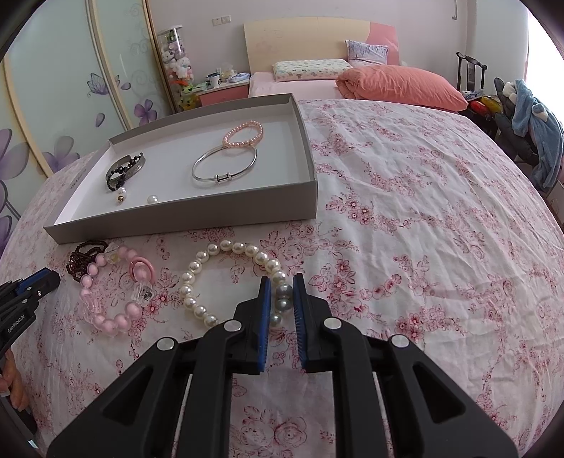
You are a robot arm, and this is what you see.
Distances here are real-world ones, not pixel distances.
The direct distance between the spot at pixel (411,66) and the spot at pixel (127,278) works out to 109.0 inches.
When the spot at pixel (282,107) and the spot at pixel (411,66) are compared by distance to the camera, the closer is the spot at pixel (282,107).
In camera coordinates, the spot at pixel (127,278) has a depth of 5.5 inches.
From the viewpoint of this photo, the spot at pixel (328,45) is 57.3 inches away.
From the viewpoint of this photo, the spot at pixel (263,136) is 9.5 inches away.
